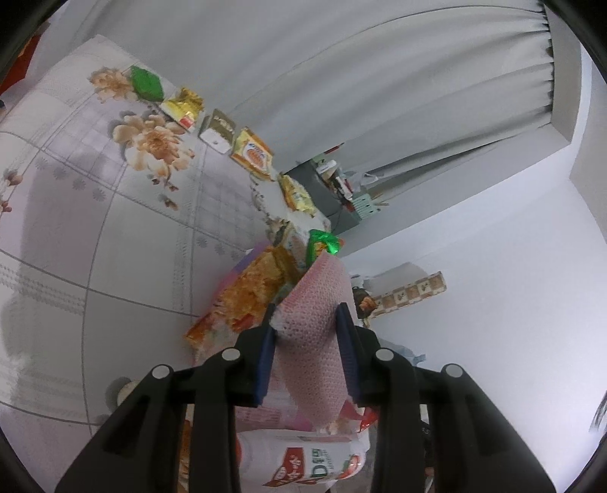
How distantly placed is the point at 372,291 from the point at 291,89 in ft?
5.512

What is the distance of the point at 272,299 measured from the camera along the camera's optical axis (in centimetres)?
24.0

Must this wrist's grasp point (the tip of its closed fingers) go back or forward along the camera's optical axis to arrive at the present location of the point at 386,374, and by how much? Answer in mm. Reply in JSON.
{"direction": "back", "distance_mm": 63}

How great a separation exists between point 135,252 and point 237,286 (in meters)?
0.101

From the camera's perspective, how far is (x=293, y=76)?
2.360 ft

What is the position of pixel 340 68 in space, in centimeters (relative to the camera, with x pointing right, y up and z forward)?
(14.8, 74.7, 70.4)

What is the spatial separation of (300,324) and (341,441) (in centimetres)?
18.2

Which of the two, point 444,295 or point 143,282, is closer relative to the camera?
point 143,282

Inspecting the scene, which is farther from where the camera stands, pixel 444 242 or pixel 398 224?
pixel 444 242

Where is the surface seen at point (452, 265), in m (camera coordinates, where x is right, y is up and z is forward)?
(1.220, -0.080, 1.634)

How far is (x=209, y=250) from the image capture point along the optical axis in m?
0.243

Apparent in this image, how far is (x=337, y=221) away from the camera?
1.384m

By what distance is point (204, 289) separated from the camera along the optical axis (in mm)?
217

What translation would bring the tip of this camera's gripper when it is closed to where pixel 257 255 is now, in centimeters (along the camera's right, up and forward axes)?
(-4.9, 3.5, 11.4)

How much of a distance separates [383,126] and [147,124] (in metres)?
1.212

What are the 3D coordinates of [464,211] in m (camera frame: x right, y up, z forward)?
(1.121, 0.304, 1.321)

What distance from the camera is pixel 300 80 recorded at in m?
0.740

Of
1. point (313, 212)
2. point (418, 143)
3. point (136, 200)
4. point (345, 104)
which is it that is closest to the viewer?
point (136, 200)

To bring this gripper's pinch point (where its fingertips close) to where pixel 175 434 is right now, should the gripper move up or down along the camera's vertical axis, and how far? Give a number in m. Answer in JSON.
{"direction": "down", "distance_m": 0.021}

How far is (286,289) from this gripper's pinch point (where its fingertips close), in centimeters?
13.1

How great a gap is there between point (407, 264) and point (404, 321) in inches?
19.67

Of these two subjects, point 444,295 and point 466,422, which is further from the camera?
point 444,295

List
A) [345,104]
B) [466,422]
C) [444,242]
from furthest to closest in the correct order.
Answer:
[444,242] > [345,104] > [466,422]

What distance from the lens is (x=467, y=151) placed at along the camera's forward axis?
125.8 cm

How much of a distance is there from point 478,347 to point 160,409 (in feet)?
6.488

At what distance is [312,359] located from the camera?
0.383 feet

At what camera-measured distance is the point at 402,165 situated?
4.640 ft
